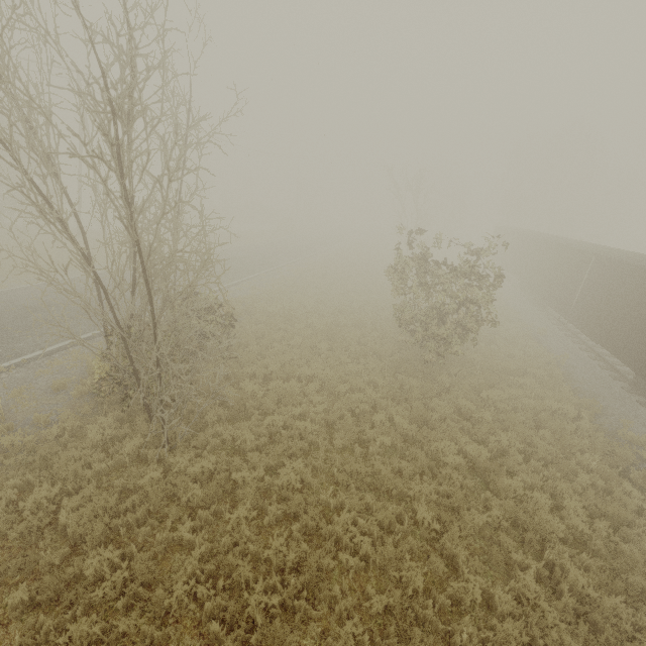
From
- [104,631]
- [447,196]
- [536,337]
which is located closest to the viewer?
[104,631]

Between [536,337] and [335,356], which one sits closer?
[335,356]

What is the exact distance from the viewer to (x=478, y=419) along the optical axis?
10.6 meters

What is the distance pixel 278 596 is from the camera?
557 cm

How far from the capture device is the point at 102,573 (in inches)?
219

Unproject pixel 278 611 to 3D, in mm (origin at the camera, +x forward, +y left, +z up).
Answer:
(5207, 724, -4646)

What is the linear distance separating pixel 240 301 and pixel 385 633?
51.8 ft

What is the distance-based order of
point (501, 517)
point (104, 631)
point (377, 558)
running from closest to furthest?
point (104, 631), point (377, 558), point (501, 517)

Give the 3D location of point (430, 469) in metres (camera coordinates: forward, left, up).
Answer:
(8.78, -2.92, -3.99)

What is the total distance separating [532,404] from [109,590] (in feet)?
42.7

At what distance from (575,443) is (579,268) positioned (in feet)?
40.0

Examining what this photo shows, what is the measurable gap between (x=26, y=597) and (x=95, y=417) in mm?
4739

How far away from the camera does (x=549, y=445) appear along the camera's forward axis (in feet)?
31.9

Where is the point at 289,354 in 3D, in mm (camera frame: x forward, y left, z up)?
(12875, 1348, -1267)

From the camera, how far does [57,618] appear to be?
4.76 metres

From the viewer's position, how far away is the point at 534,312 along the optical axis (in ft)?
75.2

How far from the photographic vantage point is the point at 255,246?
114 feet

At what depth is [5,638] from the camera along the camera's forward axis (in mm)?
4727

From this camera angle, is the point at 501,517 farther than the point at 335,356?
No

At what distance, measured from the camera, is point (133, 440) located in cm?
767

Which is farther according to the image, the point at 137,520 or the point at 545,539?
the point at 545,539

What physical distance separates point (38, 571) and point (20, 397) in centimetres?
564
